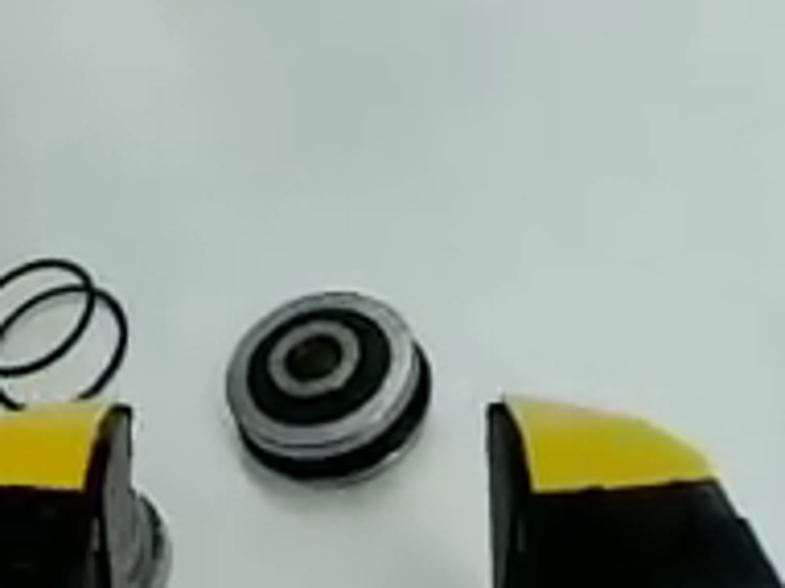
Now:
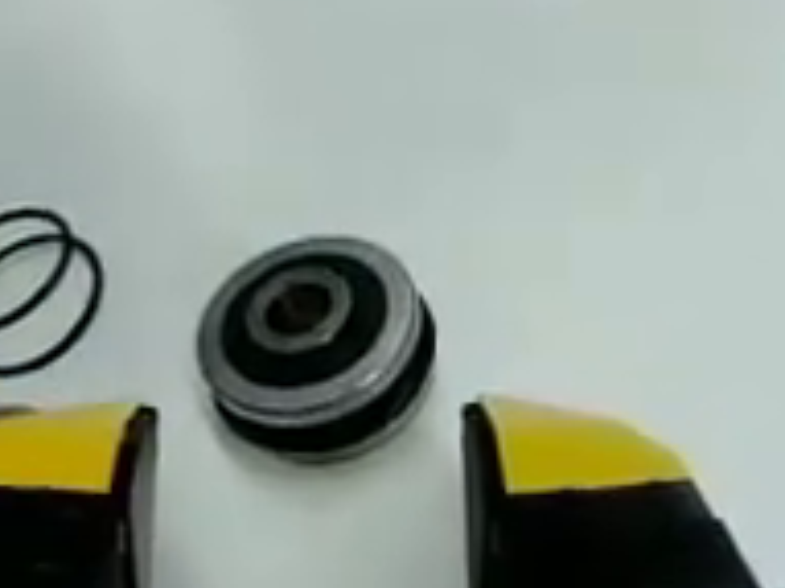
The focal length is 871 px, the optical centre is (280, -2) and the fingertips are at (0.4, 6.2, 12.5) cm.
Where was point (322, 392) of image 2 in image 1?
[336, 429]
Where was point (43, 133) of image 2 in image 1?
[45, 180]
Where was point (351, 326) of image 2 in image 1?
[360, 373]
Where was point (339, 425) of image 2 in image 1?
[351, 457]
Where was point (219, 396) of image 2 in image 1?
[245, 431]
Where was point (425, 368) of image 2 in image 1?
[423, 408]
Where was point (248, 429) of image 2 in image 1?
[271, 460]
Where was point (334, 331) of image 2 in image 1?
[346, 377]
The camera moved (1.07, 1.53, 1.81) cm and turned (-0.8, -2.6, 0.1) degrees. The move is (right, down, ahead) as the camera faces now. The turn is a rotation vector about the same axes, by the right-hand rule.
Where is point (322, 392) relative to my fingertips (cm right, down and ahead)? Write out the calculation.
Same point in image 1: (336, 429)
Lens distortion: large, but it has little effect on this depth
With the camera's turn undone = (336, 429) rotated by (0.8, 2.6, -0.1) degrees = (376, 415)
Shift in x = 376 − 322 = 54 px
Pixels from centre = 376 − 280 = 96 px
Depth = (focal length × move right − pixels from centre × move ahead) ÷ shift = (871 × 1.07 − 96 × 1.81) ÷ 54 = (931.97 − 173.76) ÷ 54 = 758.21 ÷ 54 = 14.0 cm
Right of the camera ≈ 0.7 cm
Down from the camera ≈ 6.8 cm
From the fingertips = (right, down, depth) − fingertips = (0.7, 6.8, 14.0) − (0.4, 6.2, 12.5) = (0.3, 0.6, 1.5) cm
Would the fingertips close on that exact spot? maybe
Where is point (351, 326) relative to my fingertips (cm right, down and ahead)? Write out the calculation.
Same point in image 1: (360, 373)
Lens distortion: large, but it has little effect on this depth
With the camera's turn undone = (360, 373) rotated by (0.8, 2.6, -0.1) degrees = (400, 360)
Shift in x = 400 − 351 = 49 px
Pixels from centre = 400 − 280 = 120 px
Depth = (focal length × move right − pixels from centre × move ahead) ÷ shift = (871 × 1.07 − 120 × 1.81) ÷ 49 = (931.97 − 217.2) ÷ 49 = 714.77 ÷ 49 = 14.6 cm
Right of the camera ≈ 1.3 cm
Down from the camera ≈ 5.8 cm
From the fingertips = (right, down, depth) − fingertips = (1.3, 5.8, 14.6) − (0.4, 6.2, 12.5) = (0.9, -0.4, 2.1) cm
Would the fingertips close on that exact spot? no
